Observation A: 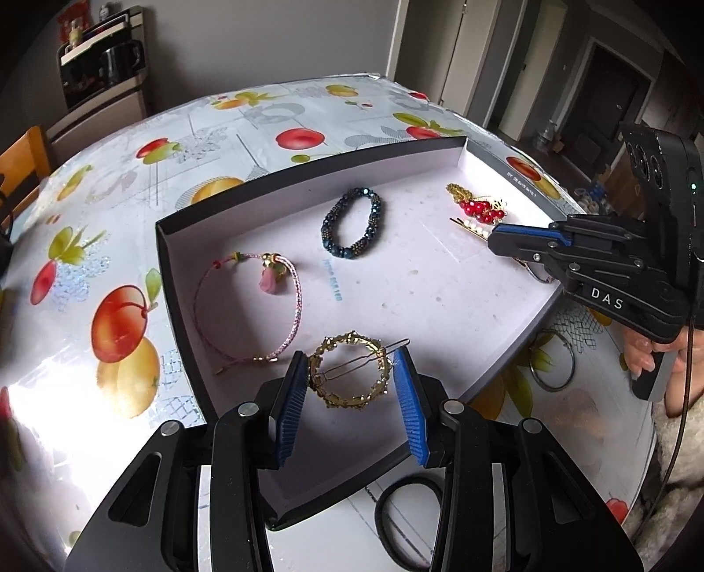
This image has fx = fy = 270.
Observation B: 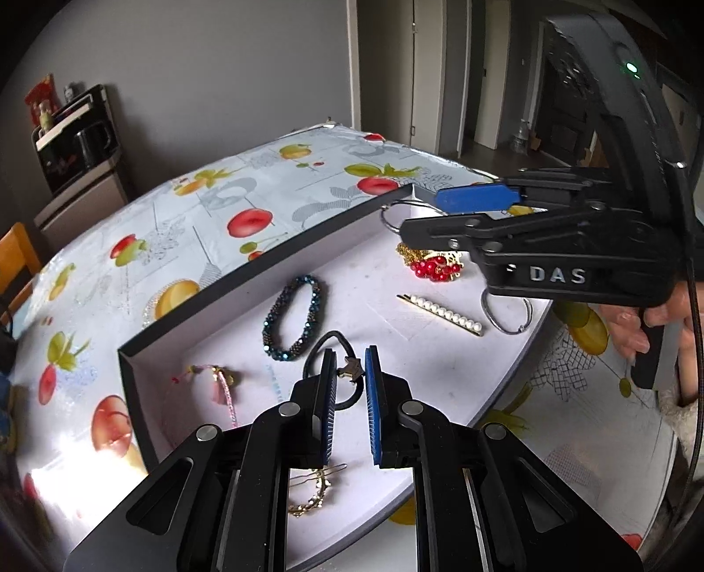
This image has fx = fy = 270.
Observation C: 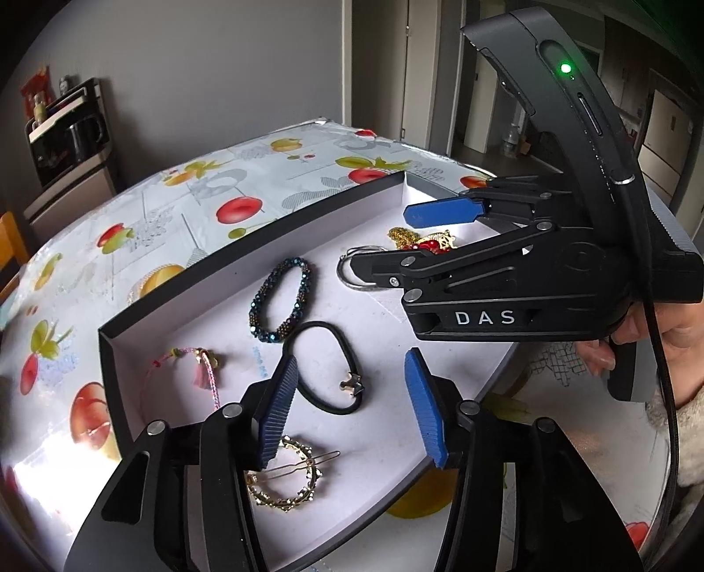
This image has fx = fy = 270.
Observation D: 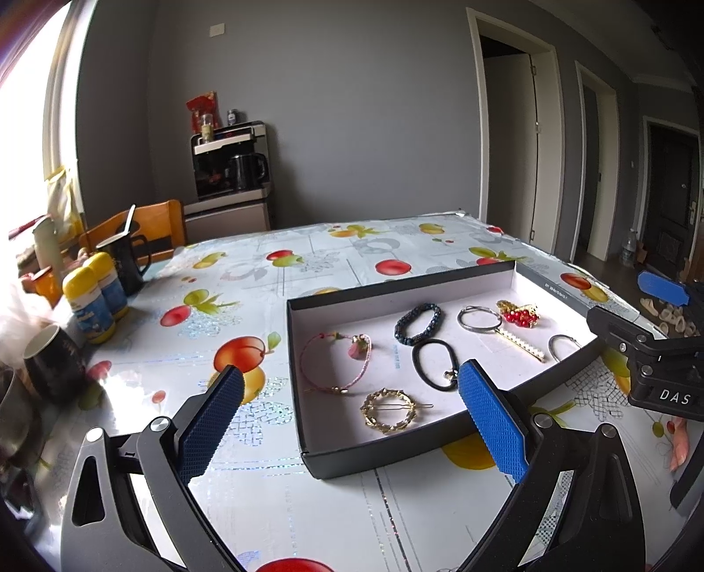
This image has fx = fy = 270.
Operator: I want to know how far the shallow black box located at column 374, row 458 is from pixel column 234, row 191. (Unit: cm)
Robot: 123.8 cm
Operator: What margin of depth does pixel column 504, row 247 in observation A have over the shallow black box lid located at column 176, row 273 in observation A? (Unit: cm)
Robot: 3.1 cm
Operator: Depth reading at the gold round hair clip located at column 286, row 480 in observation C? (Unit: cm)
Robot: 10.6 cm
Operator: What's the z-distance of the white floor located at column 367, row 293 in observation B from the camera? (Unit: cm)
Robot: 20.4 cm
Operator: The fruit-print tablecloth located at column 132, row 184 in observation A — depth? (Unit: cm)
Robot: 21.0 cm
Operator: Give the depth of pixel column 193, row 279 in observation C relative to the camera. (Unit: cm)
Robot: 15.6 cm
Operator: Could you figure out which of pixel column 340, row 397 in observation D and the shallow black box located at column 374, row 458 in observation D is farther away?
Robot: pixel column 340, row 397 in observation D
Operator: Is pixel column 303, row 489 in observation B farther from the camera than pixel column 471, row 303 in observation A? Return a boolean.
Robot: false
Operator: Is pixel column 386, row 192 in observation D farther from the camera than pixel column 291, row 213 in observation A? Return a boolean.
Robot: true
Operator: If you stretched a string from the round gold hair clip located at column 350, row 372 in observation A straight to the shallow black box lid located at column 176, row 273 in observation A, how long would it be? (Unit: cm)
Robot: 11.4 cm
